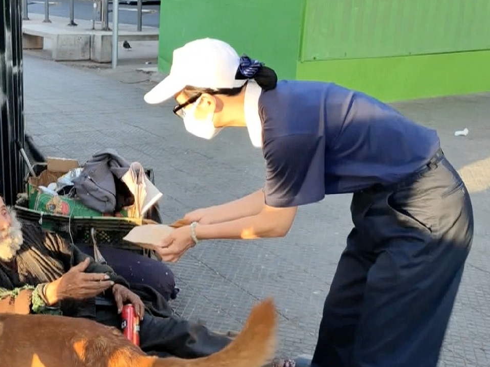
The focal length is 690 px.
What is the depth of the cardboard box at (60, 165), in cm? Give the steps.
Endpoints: (46, 163), (78, 165)
Real span ≈ 22.9 cm
Span in the image = √((78 - 46)² + (165 - 163)²) = 32 px
Depth = focal length · real span / span in the image = 690 · 22.9 / 32 = 493.8 cm
